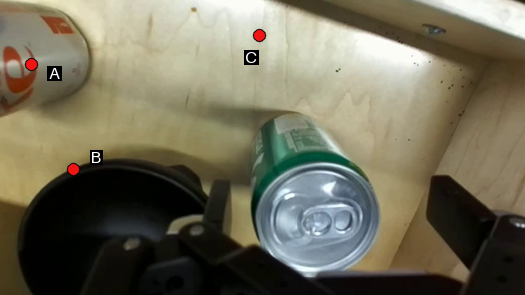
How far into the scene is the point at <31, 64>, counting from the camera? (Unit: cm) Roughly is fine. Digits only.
17
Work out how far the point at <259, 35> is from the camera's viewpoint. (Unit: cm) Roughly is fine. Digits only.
23
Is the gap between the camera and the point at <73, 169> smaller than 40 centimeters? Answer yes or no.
yes
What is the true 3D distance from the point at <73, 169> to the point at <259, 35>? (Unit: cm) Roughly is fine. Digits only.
13
